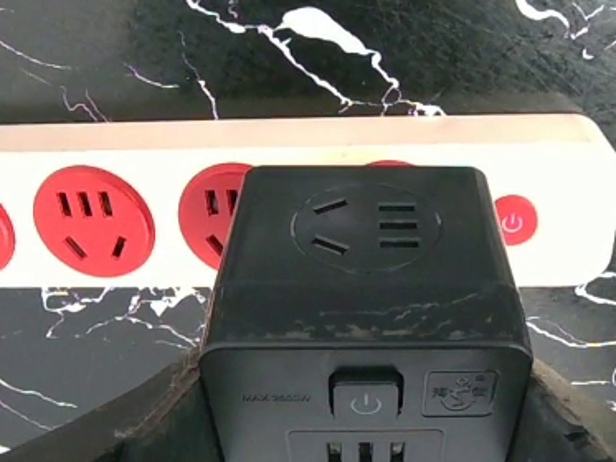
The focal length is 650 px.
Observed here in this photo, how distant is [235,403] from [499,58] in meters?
0.132

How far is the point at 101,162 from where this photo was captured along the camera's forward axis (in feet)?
0.636

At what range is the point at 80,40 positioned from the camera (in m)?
0.209

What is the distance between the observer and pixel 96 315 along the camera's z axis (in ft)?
0.838

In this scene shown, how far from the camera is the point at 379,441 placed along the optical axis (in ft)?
0.398

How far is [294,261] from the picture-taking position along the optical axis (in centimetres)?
12.8

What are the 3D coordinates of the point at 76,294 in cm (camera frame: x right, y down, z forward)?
(-8.7, 2.4, 25.2)

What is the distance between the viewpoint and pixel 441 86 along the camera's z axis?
0.198 meters

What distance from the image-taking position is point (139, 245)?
20.2cm

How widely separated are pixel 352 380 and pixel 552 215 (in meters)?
0.097

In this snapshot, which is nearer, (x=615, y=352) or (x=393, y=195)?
(x=393, y=195)

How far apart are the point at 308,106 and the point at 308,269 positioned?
0.095 meters

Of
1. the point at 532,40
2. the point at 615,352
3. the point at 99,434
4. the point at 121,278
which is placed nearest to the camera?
the point at 99,434

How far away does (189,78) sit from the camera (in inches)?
8.24

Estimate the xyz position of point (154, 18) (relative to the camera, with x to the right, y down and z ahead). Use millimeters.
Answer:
(-45, -63, 203)

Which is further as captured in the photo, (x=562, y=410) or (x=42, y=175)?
(x=42, y=175)

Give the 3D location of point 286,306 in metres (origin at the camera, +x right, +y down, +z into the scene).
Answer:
(-0.004, 0.014, 0.118)

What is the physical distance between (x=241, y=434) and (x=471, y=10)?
13.6 centimetres

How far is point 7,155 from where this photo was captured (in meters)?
0.197

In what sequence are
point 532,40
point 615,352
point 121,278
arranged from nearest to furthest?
point 532,40 → point 121,278 → point 615,352

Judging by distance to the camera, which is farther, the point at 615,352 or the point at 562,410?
the point at 615,352

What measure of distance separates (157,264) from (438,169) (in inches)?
3.88

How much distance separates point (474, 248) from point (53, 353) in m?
0.200
